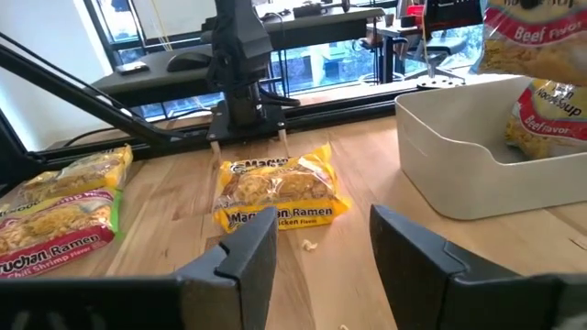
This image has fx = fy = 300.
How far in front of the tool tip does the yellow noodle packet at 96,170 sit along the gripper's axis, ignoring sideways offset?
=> 24.5 cm
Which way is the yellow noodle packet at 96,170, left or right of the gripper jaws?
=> Left
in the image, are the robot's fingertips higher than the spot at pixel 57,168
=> No
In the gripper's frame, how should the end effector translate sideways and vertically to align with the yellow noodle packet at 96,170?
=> 26.4 cm left, 8.0 cm down
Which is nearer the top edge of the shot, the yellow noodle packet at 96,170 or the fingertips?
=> The yellow noodle packet at 96,170
